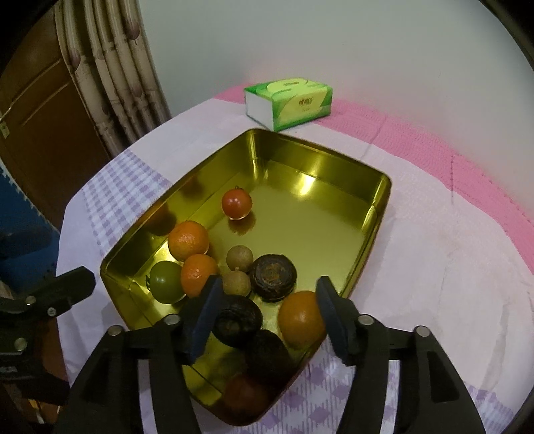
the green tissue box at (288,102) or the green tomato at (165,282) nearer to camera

green tomato

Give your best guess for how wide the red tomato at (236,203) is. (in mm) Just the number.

30

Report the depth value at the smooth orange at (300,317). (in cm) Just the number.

11.7

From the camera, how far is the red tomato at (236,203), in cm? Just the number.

19.2

